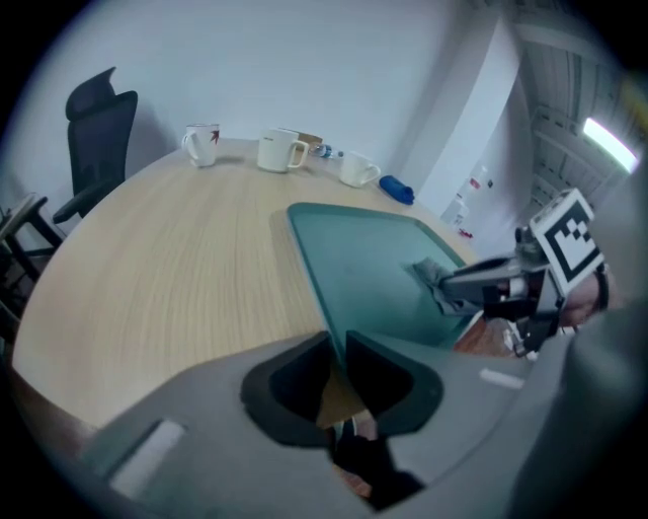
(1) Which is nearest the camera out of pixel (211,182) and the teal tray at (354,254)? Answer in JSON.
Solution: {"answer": "teal tray at (354,254)"}
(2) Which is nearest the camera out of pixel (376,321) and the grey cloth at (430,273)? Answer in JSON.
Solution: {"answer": "pixel (376,321)"}
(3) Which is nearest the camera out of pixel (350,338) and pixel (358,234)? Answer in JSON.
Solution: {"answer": "pixel (350,338)"}
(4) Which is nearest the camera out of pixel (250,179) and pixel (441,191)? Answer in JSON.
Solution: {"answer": "pixel (250,179)"}
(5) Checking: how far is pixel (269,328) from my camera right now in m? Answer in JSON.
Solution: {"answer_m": 0.098}
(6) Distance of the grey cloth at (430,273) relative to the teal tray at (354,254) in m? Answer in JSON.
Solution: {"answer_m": 0.109}
